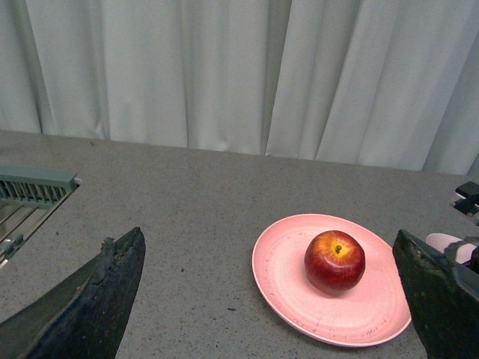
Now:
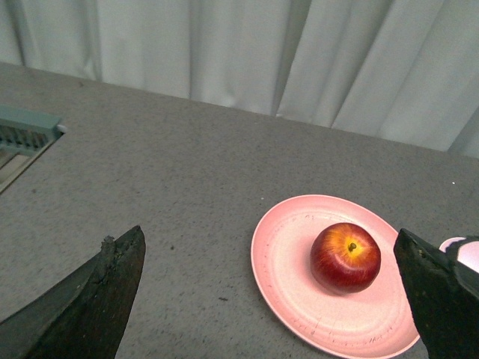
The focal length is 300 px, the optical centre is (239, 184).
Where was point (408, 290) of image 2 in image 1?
on the gripper
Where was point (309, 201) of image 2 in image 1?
[300, 220]
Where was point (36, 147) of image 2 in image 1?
[54, 201]
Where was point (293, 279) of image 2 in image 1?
[292, 287]
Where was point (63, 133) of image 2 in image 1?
[78, 185]
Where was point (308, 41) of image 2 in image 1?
[284, 89]
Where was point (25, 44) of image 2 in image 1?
[43, 115]
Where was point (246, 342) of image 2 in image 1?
[255, 344]
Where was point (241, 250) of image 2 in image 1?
[244, 267]
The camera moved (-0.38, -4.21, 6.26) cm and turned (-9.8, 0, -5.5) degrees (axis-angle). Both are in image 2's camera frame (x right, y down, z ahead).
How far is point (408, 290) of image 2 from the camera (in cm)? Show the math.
In image 1: it moves with the camera, so can't triangulate
Depth by eye ≈ 9.2 cm
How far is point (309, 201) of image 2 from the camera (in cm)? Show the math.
In image 1: (300, 220)
Lens distortion: small
Without the rotation = (300, 220) rotated by (9.8, 0, 5.5) degrees = (298, 174)
Parallax in y = 174 - 201 = -27 px
Pixels from centre = 174 - 184 = -10 px
Depth = (focal length * move down - pixels from centre * move ahead) / parallax = (300 * (-4.21) - (-10) * 6.26) / (-27) = (-1263 - (-62.6)) / (-27) = -1200.4 / (-27) = 44.5 cm
